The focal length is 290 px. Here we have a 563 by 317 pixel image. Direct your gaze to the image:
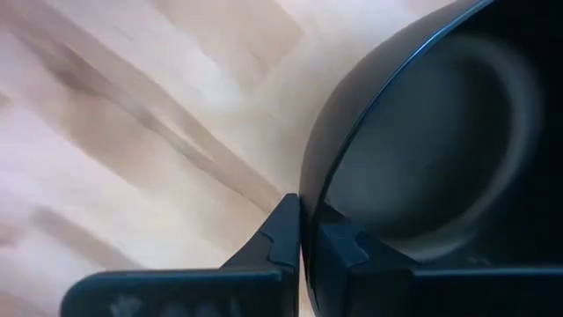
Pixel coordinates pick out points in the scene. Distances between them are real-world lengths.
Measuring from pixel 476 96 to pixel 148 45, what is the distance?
0.169 metres

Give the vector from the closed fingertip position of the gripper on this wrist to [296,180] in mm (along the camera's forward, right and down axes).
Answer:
(71, 0, -4)

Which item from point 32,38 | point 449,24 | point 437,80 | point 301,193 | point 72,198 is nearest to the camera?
point 449,24

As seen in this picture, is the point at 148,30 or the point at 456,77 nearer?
the point at 456,77

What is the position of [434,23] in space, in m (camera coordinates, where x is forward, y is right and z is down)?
(0.076, 0.041, -0.036)

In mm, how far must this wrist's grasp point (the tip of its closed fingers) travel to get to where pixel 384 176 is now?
51

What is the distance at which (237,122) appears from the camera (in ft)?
0.555

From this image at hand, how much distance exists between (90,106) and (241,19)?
100 mm

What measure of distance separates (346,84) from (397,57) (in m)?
0.022

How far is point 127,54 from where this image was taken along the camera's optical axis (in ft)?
0.517

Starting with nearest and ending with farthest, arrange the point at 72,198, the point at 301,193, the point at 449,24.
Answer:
the point at 449,24, the point at 301,193, the point at 72,198

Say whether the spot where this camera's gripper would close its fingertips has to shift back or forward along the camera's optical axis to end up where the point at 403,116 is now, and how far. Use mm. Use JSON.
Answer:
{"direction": "forward", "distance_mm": 21}

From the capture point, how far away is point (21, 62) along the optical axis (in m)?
0.157

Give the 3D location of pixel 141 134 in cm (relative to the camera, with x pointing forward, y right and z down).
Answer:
(17.0, -8.3, -1.4)

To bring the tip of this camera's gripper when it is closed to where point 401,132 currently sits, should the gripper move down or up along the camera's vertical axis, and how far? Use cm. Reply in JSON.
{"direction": "up", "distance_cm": 3.0}

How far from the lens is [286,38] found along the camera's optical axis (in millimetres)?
157

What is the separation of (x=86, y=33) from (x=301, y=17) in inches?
4.59

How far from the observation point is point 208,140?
17.2 centimetres

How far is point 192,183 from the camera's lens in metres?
0.179

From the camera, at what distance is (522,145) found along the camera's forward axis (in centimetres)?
14.2

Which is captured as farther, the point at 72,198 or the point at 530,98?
the point at 72,198

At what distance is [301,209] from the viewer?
0.093 meters

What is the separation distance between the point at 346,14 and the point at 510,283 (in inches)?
5.93

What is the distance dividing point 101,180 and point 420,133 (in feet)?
0.604

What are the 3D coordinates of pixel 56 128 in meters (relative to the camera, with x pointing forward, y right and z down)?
(0.168, -0.132, -0.017)

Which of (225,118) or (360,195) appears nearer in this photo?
(360,195)

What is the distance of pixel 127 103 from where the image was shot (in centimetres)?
16.5
